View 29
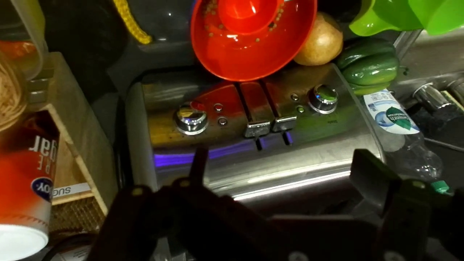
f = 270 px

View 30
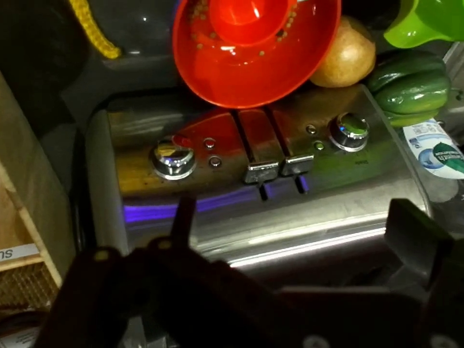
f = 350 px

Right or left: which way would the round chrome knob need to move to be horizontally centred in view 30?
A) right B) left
B) left
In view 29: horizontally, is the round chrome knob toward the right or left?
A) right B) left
A) right
